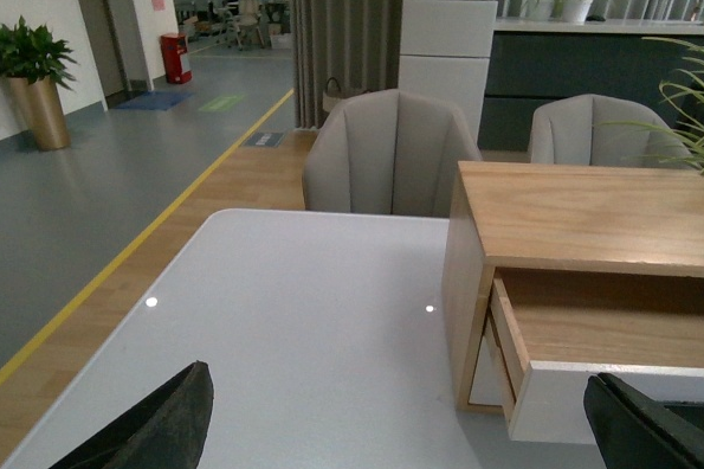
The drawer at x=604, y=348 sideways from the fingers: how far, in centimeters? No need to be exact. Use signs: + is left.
-22
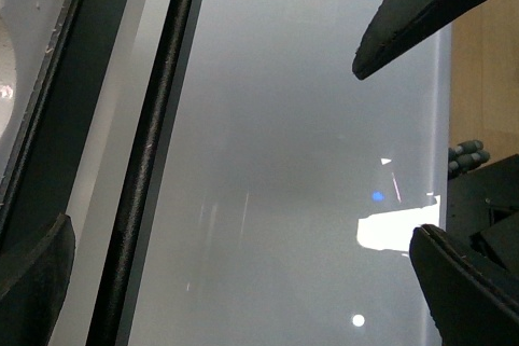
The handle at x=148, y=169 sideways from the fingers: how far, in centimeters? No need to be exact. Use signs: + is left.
2
